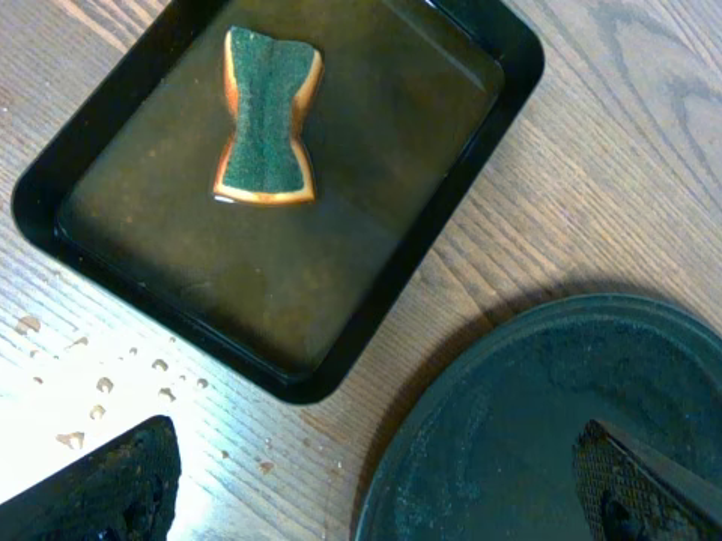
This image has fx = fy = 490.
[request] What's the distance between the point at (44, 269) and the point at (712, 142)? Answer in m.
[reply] Roughly 0.48 m.
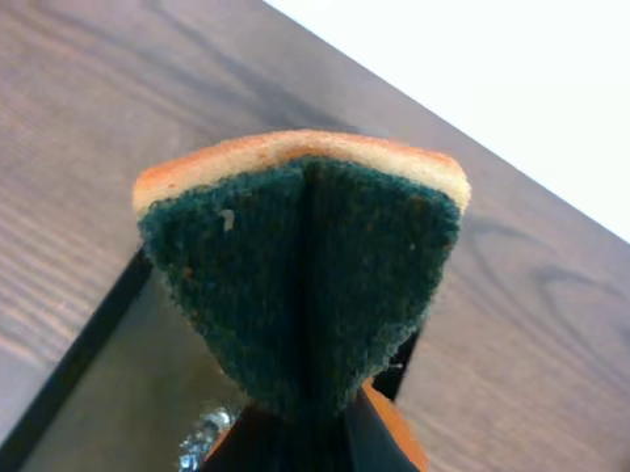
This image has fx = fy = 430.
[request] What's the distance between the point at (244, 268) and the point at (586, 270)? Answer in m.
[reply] Roughly 0.45 m.
